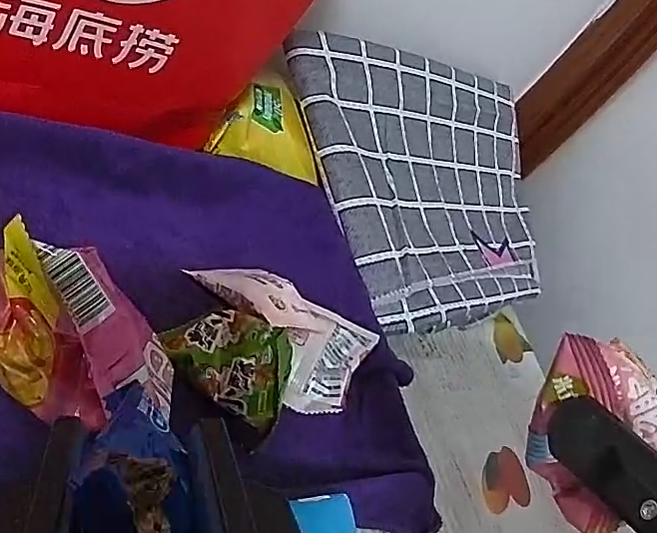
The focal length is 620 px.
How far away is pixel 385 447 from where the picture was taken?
1.110ft

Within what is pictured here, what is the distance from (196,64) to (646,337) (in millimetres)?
596

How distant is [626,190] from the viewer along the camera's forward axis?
2.201 feet

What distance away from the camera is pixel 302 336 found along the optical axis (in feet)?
1.117

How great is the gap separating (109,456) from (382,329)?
12.52 inches

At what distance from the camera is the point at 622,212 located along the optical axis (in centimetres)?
67.6

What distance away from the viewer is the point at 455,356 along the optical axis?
500 millimetres

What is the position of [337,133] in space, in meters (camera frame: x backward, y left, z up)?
(-0.426, -0.009, 0.092)

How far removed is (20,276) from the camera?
0.652 ft

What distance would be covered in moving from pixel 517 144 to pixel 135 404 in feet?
2.083

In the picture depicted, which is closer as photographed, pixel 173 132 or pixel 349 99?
pixel 173 132

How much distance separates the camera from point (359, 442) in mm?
340

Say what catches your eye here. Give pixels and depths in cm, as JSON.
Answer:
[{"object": "green packet", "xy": [238, 366], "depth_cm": 27.9}, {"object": "yellow-and-pink packet", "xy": [48, 336], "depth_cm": 20.3}]

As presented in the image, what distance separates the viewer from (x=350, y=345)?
353 millimetres

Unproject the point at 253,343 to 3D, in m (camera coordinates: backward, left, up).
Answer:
(-0.282, 0.035, -0.036)

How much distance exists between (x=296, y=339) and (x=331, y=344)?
0.022 meters

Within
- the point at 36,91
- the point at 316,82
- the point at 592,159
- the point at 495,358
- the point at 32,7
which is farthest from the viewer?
the point at 592,159

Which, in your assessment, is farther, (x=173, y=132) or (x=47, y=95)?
(x=173, y=132)
